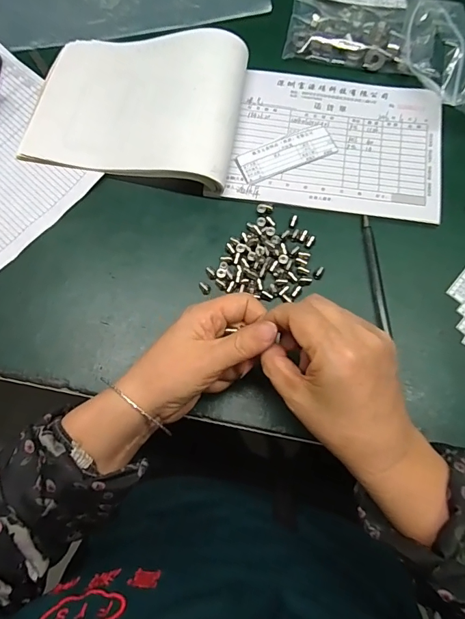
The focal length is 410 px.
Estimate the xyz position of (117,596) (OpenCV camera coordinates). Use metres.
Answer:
(-0.064, 0.161, 0.231)

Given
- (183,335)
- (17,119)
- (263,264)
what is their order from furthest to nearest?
(17,119) → (263,264) → (183,335)

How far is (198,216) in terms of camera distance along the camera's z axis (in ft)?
1.23

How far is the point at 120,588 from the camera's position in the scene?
0.24 m

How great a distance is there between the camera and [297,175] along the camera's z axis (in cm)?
38.1

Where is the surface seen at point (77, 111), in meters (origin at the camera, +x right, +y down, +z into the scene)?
(-0.149, -0.191, 0.398)

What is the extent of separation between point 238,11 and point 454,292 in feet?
1.20

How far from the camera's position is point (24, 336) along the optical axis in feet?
1.14

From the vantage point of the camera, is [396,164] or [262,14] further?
[262,14]

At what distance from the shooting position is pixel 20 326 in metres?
0.35

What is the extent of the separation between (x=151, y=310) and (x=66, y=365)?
0.08 metres

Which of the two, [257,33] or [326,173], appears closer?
[326,173]

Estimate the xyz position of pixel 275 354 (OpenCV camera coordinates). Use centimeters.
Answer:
(2.8, 2.9, 26.4)

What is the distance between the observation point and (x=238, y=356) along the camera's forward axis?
26.1cm

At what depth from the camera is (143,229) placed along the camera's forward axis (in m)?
0.37

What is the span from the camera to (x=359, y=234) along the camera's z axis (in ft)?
1.20

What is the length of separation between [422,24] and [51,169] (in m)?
0.39

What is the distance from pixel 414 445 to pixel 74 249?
30.6cm

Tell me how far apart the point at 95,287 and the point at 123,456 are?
14.7cm

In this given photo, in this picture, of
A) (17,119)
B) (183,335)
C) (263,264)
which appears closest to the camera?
(183,335)

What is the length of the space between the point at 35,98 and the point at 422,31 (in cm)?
39.4

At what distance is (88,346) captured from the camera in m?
0.34

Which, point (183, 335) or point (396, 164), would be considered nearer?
point (183, 335)
